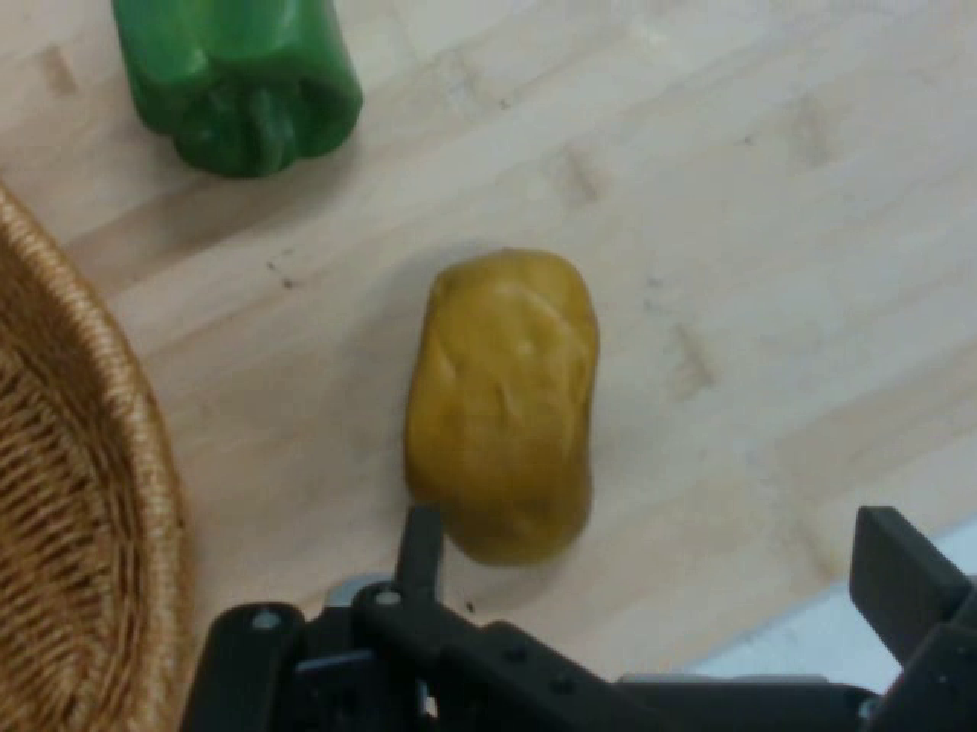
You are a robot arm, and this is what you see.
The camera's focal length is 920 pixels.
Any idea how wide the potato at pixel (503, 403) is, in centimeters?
5.1 centimeters

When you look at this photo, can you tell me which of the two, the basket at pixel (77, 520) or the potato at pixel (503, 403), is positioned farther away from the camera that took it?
the basket

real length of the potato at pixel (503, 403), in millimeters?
92 millimeters

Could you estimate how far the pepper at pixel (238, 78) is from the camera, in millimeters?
261 millimeters

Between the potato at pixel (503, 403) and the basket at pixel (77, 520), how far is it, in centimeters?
14.9 centimeters

